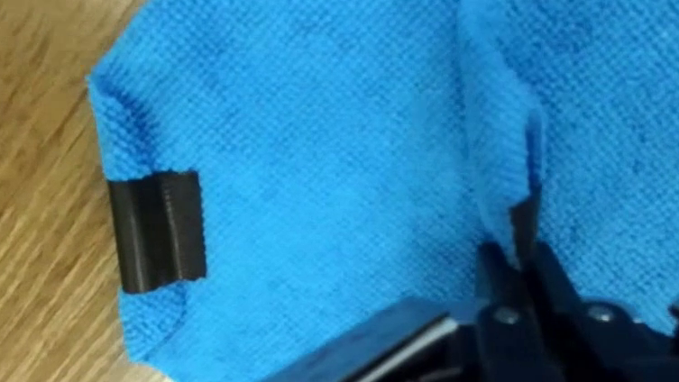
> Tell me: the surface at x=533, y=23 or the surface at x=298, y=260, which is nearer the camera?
the surface at x=533, y=23
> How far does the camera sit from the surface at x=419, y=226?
169 millimetres
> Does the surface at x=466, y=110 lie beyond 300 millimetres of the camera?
no
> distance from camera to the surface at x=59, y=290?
197 millimetres
